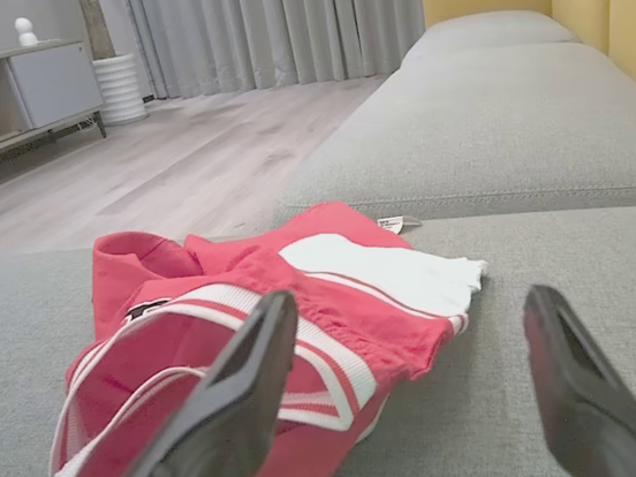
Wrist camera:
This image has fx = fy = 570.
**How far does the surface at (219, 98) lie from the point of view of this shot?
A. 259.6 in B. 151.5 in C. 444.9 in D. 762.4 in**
B

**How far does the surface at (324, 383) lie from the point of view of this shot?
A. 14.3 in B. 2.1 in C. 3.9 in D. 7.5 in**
D

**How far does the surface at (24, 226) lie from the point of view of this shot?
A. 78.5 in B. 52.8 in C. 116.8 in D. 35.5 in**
A

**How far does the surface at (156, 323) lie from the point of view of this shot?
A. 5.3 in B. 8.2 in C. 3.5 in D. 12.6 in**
B

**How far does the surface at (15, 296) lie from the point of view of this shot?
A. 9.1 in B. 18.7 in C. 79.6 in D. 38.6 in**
B

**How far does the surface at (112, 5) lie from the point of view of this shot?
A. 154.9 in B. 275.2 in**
A

